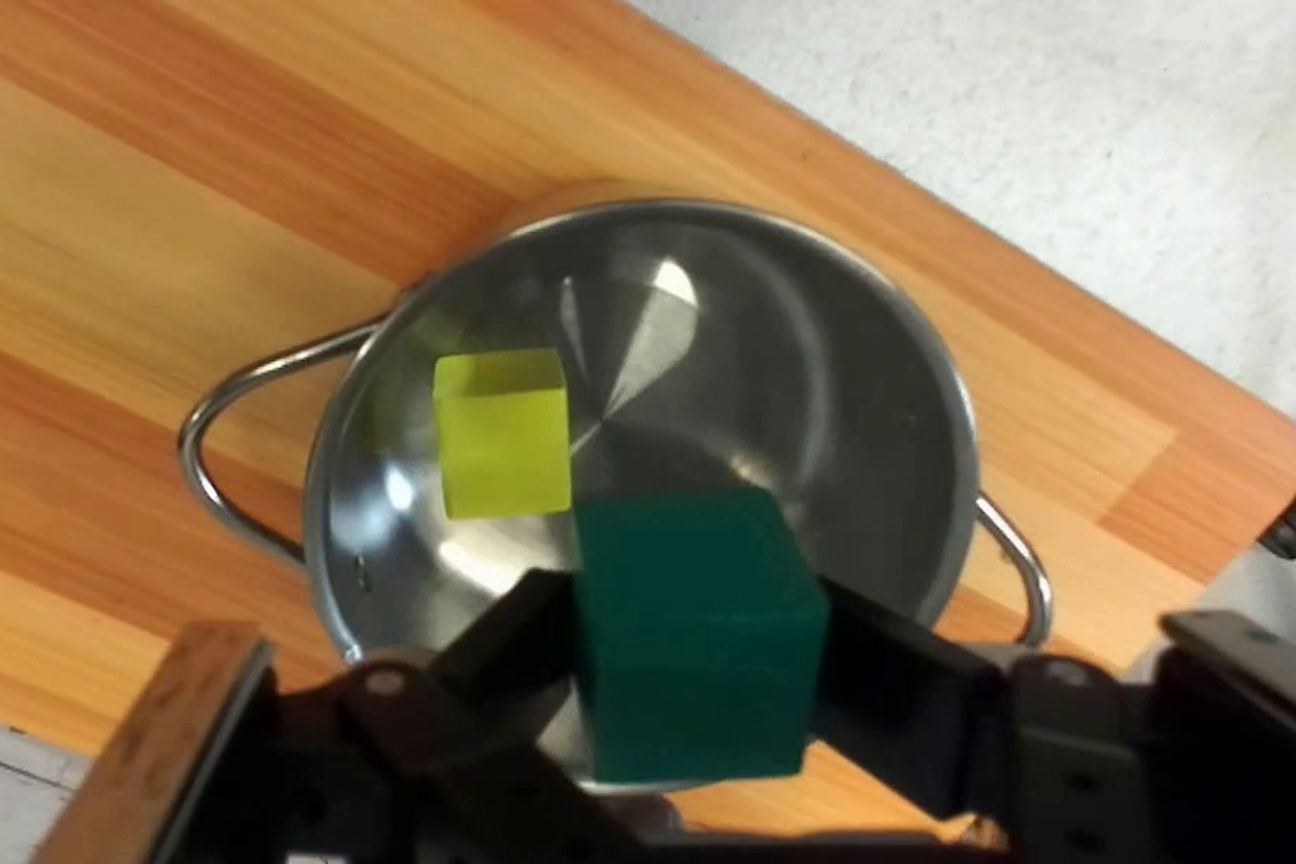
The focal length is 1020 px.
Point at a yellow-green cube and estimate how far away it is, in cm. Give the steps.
Location: (506, 445)
Edges: (496, 350), (507, 517)
Span in pixels = √((507 - 496)² + (517 - 350)²) = 167 px
Physical span ≈ 3.7 cm
Depth = focal length × physical span / span in pixels = 1020 × 3.7 / 167 = 22.6 cm
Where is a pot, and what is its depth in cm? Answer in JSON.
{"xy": [839, 417], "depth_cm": 22.3}
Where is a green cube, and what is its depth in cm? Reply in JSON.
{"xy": [699, 639], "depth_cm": 13.2}
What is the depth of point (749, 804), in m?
0.311
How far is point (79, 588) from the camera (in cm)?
27.9
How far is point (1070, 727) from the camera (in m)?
0.109
